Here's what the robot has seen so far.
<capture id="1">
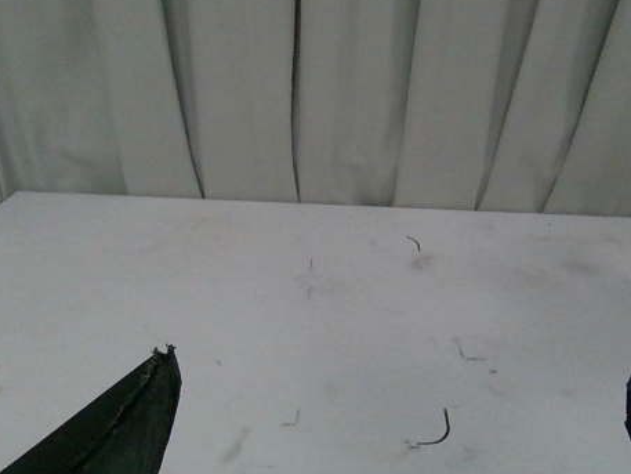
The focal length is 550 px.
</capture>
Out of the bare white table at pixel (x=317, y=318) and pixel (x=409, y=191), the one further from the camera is pixel (x=409, y=191).
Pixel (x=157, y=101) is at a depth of 24.4 inches.
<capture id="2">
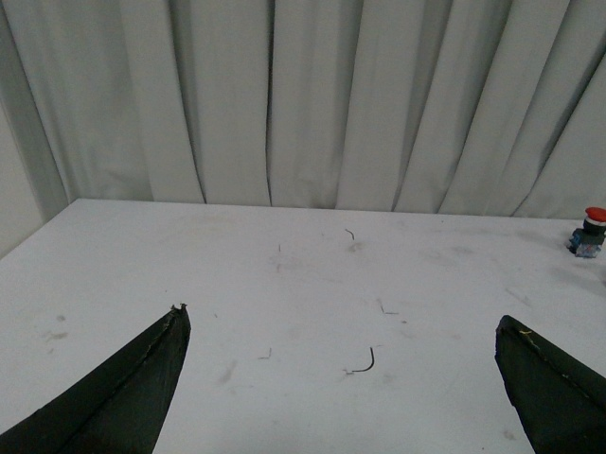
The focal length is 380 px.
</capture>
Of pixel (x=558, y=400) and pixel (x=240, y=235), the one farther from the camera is pixel (x=240, y=235).
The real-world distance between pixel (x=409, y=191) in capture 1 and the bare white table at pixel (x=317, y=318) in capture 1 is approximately 9.5 inches.
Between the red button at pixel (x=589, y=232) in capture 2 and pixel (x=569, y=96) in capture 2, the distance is 8.4 inches.
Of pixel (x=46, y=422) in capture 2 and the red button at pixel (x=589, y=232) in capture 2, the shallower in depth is pixel (x=46, y=422) in capture 2.
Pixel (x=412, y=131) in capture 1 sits 24.5 inches from the camera.
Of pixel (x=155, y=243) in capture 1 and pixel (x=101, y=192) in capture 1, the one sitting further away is pixel (x=101, y=192) in capture 1.
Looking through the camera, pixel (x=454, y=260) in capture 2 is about 22.9 inches away.
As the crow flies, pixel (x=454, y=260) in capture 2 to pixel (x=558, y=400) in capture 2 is 21.1 inches.
